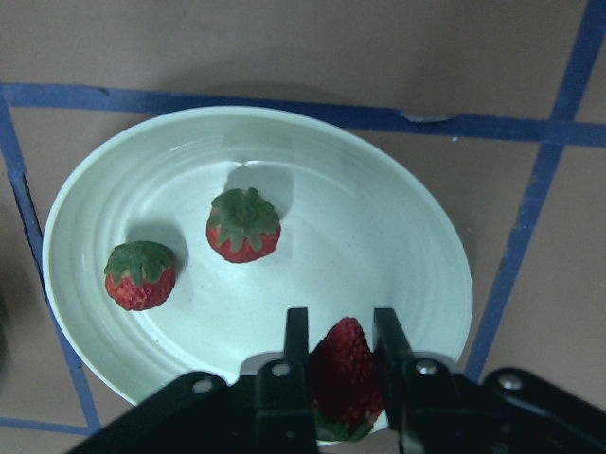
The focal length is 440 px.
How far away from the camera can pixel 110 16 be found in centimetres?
16.8

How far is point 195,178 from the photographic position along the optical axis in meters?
0.192

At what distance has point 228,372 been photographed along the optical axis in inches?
10.06

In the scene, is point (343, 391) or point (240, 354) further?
point (240, 354)

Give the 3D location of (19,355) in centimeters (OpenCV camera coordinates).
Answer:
(-18.1, 8.1, 27.4)

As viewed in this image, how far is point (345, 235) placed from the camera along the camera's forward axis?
204mm

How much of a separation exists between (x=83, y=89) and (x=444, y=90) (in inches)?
5.79

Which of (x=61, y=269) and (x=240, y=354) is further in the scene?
(x=240, y=354)

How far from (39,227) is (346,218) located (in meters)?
0.155

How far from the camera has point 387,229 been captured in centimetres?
19.7

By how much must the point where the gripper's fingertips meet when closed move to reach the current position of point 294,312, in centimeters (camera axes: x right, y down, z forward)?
(-1.7, -0.9, -1.0)

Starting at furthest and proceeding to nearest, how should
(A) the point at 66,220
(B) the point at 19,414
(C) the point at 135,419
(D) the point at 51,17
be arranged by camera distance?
(B) the point at 19,414, (A) the point at 66,220, (D) the point at 51,17, (C) the point at 135,419

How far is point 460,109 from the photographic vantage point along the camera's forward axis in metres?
0.177

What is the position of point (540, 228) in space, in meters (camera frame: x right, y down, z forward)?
(0.105, 0.001, 0.202)

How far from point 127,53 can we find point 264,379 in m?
0.140

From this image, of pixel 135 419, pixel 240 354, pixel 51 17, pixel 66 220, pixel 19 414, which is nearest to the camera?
pixel 135 419

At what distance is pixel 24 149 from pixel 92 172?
0.166 ft

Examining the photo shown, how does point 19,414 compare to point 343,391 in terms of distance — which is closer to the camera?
point 343,391

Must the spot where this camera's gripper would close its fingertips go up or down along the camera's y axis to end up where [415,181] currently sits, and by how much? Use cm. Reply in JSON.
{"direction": "up", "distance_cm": 5.5}

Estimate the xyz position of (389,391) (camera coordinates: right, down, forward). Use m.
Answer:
(0.023, 0.047, 0.127)

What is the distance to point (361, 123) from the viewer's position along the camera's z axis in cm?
18.2

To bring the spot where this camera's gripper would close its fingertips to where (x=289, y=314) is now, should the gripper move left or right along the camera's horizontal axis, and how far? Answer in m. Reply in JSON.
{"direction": "left", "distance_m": 0.019}

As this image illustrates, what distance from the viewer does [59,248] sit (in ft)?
0.654

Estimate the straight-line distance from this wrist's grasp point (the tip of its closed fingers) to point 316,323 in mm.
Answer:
76

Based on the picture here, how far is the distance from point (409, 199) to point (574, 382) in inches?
6.55

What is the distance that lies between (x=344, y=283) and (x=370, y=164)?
7.2 cm

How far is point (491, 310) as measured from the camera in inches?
8.98
